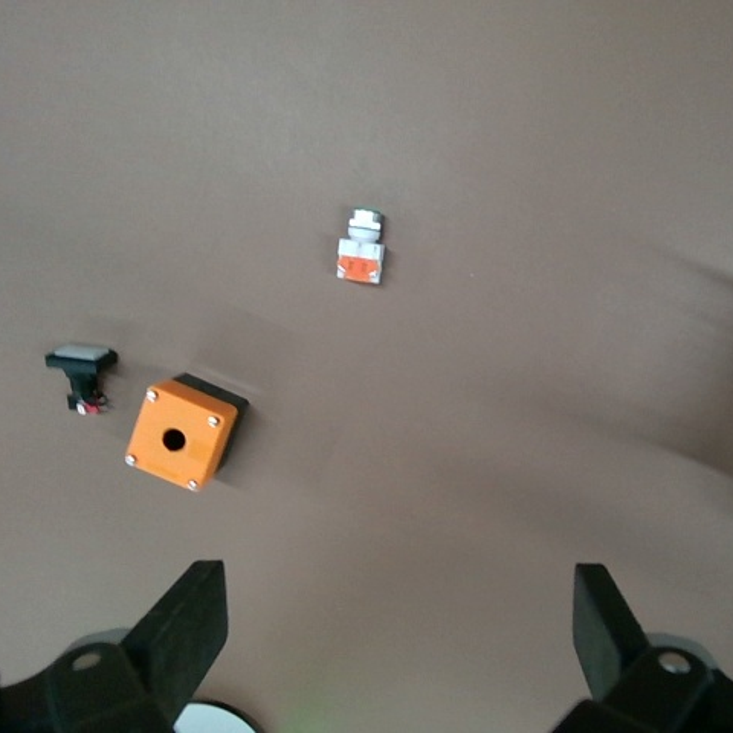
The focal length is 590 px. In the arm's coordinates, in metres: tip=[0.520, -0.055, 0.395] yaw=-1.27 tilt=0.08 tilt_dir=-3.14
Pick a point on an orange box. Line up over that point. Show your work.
Orange box: at (190, 419)
Where the gripper would land: (436, 370)
Offset right in the image ≈ -0.213 m
Offset up in the image ≈ -0.031 m
Image right, in the arm's axes = (cos(yaw), sin(yaw)) = (cos(-1.27), sin(-1.27)) = (0.296, -0.955)
Image up, in the arm's axes = (-sin(yaw), cos(yaw)) = (0.955, 0.296)
Move = offset right × image right + offset up × image up = -0.213 × (0.296, -0.955) + (-0.031) × (0.955, 0.296) = (-0.093, 0.194) m
Goal = tip + move = (0.520, -0.055) + (-0.093, 0.194) = (0.427, 0.139) m
Distance to move = √((-0.093)² + 0.194²) = 0.215 m
Lined up before moving (within 0.02 m)? 0.215 ≥ 0.02, so no
